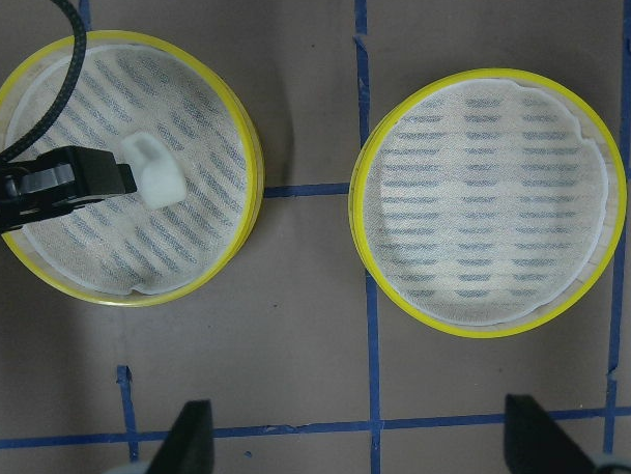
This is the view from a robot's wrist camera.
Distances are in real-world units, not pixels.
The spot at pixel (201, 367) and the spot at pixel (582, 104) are 407 mm apart.
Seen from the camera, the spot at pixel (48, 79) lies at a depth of 394 mm.
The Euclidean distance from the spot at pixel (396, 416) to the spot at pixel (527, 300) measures 172 mm.
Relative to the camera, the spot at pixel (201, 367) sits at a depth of 474 mm.
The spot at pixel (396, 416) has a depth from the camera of 482 mm.
